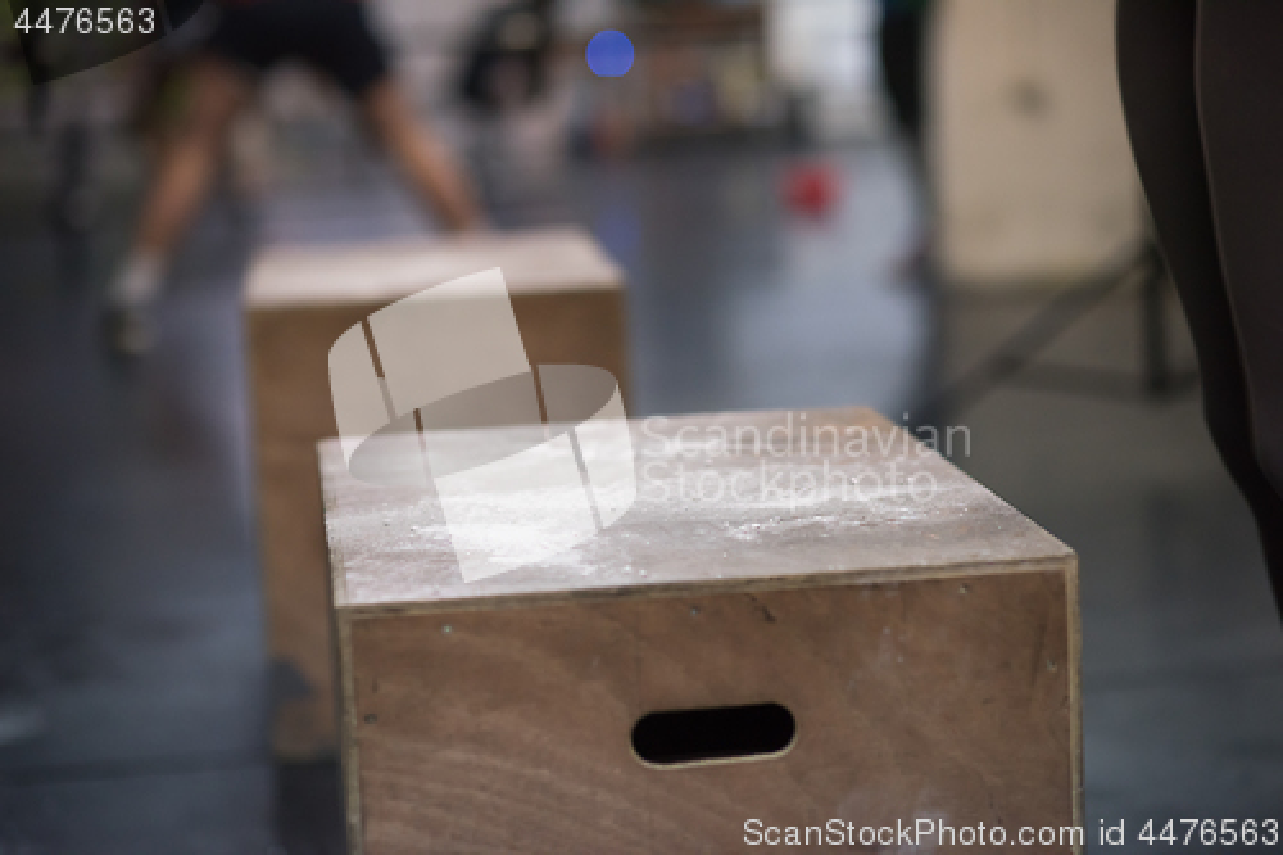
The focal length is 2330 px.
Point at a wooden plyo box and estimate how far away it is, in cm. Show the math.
Position in the image: (306, 414)
Endpoints: (275, 748), (491, 234)
Apparent size = √((491 − 275)² + (748 − 234)²) = 558 px
Real size ≈ 62.9 cm
Depth = focal length × real size / apparent size = 2330 × 62.9 / 558 = 262.6 cm
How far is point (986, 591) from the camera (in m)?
1.684
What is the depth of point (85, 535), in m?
3.391
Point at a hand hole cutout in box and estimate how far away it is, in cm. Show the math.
Position in the image: (714, 735)
Endpoints: (632, 740), (796, 727)
Apparent size = √((796 − 632)² + (740 − 727)²) = 165 px
Real size ≈ 13.7 cm
Depth = focal length × real size / apparent size = 2330 × 13.7 / 165 = 193.5 cm
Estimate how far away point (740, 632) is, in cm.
167.3
